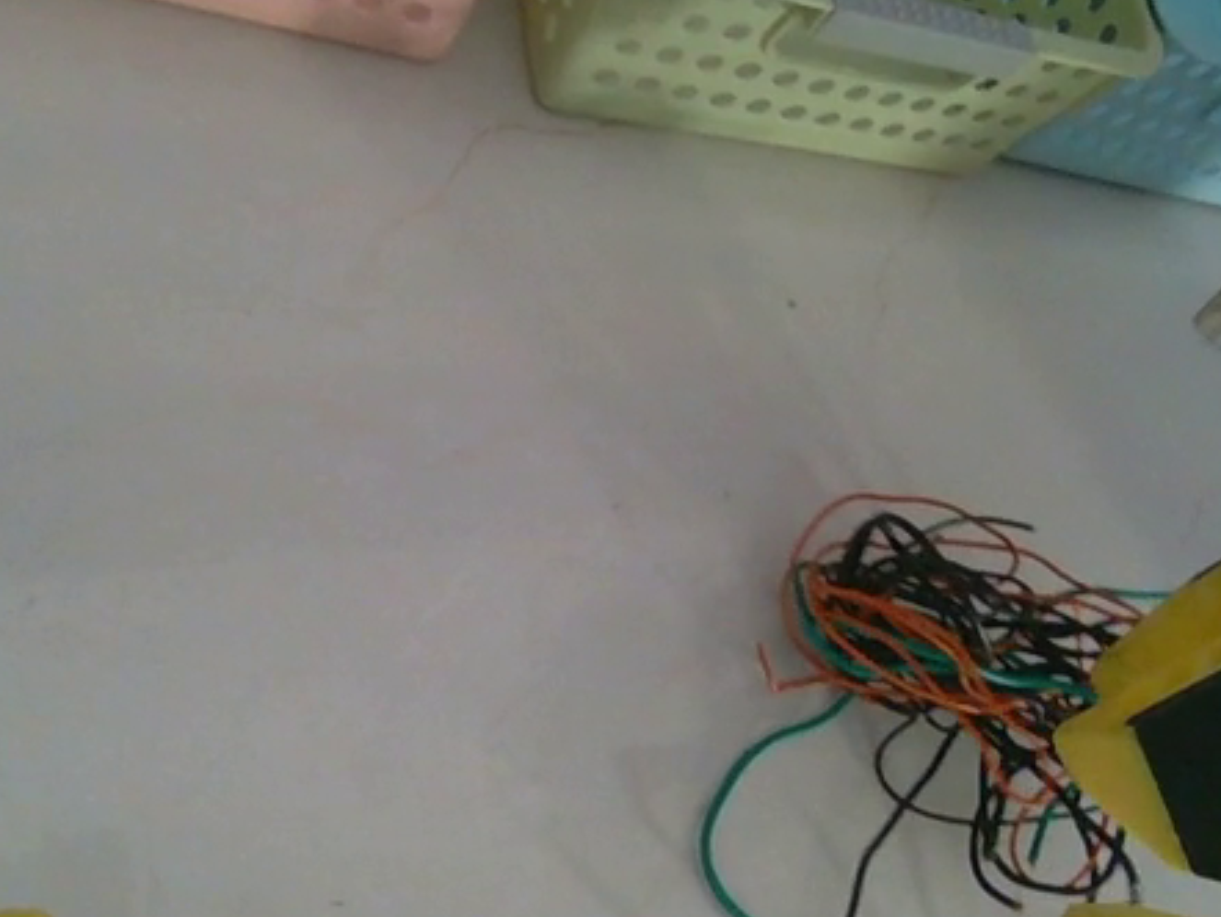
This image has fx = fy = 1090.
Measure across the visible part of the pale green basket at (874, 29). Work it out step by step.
True size: about 21.4 cm
Edges: (526, 34), (1158, 34)
Size in pixels = 1158 - 526 = 632 px
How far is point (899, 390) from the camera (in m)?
0.388
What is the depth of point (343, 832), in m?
0.273
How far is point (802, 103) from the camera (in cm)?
36.0
